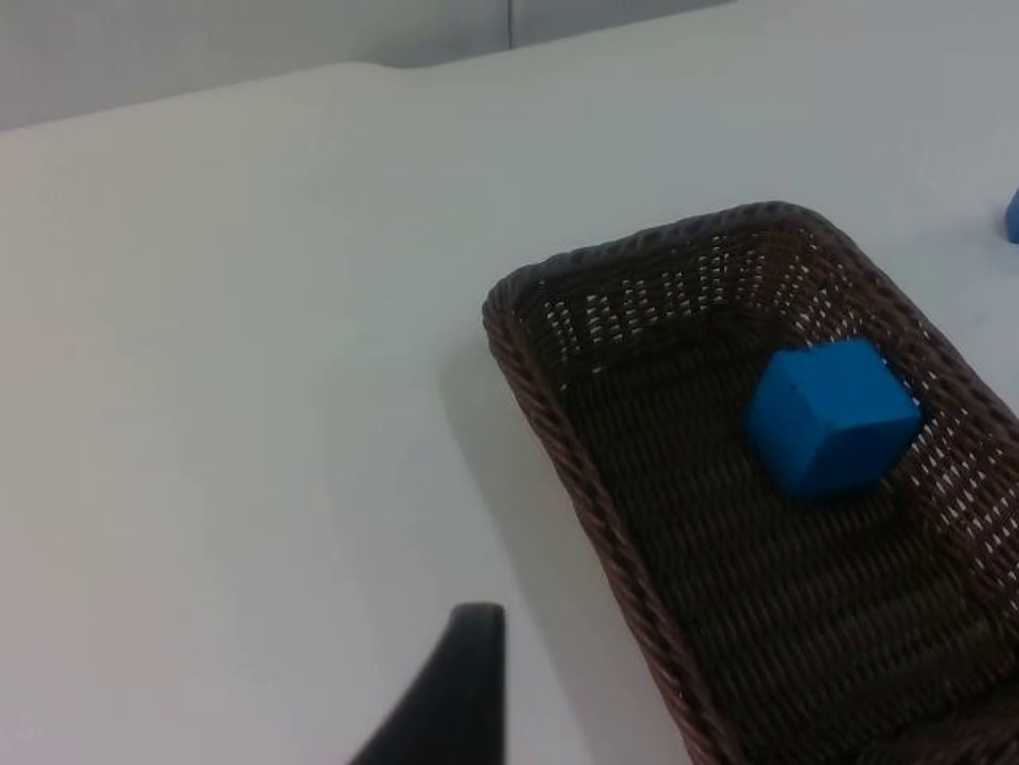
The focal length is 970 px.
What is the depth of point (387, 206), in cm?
63.0
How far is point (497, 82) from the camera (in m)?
0.73
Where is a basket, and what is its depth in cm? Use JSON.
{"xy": [844, 630], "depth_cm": 42.5}
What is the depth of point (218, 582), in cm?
44.7
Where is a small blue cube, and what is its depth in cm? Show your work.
Pixel: (833, 418)
Opposite edges: (791, 350), (872, 485)
Size in the image = sqrt((872 - 791)^2 + (485 - 350)^2) = 157 px
True size ≈ 7.6 cm
Depth = focal length * true size / size in the image = 970 * 7.6 / 157 = 47.0 cm
